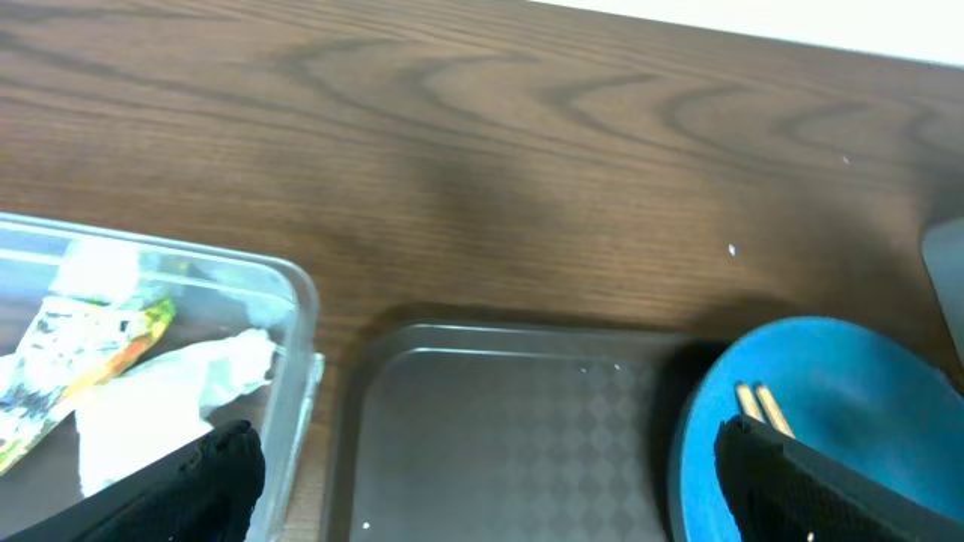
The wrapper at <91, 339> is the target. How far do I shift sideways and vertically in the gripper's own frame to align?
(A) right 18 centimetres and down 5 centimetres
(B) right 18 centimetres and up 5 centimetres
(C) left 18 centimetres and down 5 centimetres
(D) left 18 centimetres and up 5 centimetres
C
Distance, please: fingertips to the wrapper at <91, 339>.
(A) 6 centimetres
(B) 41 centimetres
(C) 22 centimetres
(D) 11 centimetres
C
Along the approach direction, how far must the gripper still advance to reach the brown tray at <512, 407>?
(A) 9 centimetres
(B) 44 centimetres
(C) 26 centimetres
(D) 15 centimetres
D
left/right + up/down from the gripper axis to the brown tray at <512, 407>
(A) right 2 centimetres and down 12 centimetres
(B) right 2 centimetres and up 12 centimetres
A
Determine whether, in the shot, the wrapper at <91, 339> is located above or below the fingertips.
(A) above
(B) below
A
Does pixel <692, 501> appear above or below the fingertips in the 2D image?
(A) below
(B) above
A
